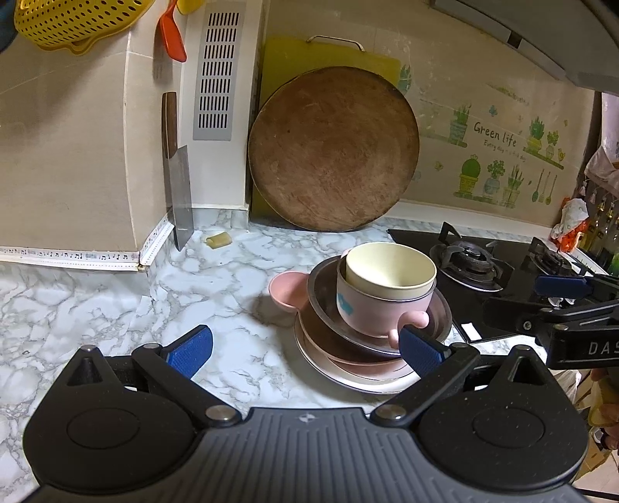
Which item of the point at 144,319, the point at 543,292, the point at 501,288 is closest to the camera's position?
the point at 543,292

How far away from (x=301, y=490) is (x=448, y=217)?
3.082 ft

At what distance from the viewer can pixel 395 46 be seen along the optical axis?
0.57 meters

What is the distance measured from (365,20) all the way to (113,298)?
81.1 centimetres

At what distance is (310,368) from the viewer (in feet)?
1.11

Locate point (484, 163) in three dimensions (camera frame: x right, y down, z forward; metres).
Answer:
(0.569, -0.299, 0.762)

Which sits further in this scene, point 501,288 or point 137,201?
point 501,288

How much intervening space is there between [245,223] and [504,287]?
58.9cm

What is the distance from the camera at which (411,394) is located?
68 millimetres

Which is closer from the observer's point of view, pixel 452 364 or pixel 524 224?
pixel 452 364

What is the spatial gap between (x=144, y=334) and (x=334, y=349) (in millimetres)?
253

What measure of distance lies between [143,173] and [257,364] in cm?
31.9

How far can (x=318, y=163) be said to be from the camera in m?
0.58

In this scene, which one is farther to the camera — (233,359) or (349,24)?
(349,24)

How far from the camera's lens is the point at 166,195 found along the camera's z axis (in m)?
0.48

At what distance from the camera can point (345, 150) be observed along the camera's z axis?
576 mm

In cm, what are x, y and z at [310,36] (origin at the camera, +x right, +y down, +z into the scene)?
(1.0, -52.6, 54.4)

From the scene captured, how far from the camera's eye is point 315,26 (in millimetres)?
533

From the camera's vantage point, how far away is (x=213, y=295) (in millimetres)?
437

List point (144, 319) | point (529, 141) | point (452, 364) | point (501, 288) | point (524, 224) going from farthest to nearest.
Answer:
point (524, 224), point (529, 141), point (501, 288), point (144, 319), point (452, 364)

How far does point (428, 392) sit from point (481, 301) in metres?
0.53

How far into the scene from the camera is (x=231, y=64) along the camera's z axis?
45.6 centimetres

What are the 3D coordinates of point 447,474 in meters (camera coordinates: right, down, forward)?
(0.027, 0.041, 0.038)
